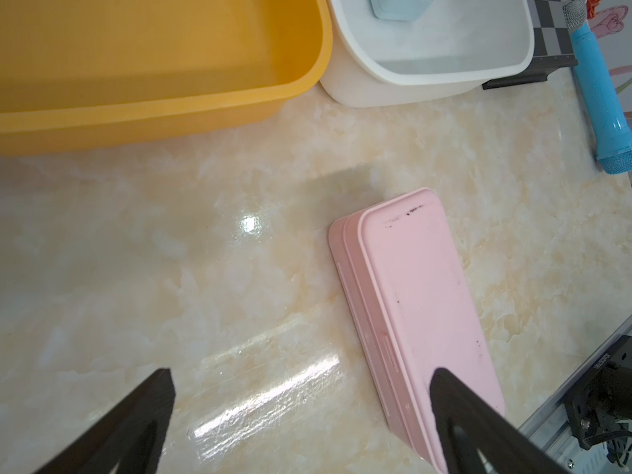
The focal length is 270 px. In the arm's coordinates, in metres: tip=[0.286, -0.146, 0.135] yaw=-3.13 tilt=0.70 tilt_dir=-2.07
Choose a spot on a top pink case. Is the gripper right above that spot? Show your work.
Top pink case: pixel (393, 248)
Going straight down, the gripper lands at: (243, 322)
Gap right in the picture: about 0.099 m
Gap up in the picture: about 0.053 m
Picture right, in the arm's axes = (cos(yaw), sin(yaw)) = (cos(-3.13), sin(-3.13)) = (-1.000, -0.012)
Picture up, in the arm's axes = (-sin(yaw), cos(yaw)) = (0.012, -1.000)
Move = gap right * picture right + gap up * picture up = 0.099 * (-1.000, -0.012) + 0.053 * (0.012, -1.000) = (-0.098, -0.054) m
Goal = tip + move = (0.286, -0.146) + (-0.098, -0.054) = (0.188, -0.200) m
Distance to move = sqrt((-0.098)^2 + (-0.054)^2) = 0.112 m
Lined up (within 0.02 m)? 0.112 >= 0.02, so no
